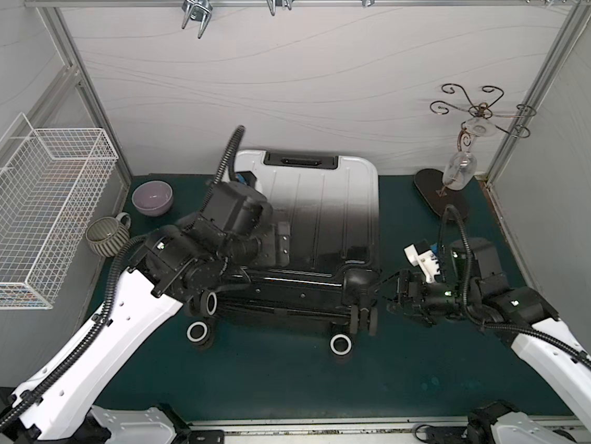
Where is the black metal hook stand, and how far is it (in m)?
(445, 202), 1.168 m
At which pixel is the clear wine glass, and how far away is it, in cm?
(460, 169), 100.3 cm
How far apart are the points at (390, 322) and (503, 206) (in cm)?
74.3
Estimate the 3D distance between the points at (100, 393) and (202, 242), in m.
0.196
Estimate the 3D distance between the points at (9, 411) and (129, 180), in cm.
94.3
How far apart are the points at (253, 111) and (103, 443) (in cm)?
86.9
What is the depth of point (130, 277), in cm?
42.7
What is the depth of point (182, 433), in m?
0.651
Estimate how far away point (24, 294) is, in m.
0.566
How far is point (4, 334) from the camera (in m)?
0.726
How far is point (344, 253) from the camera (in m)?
0.789
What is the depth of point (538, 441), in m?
0.575
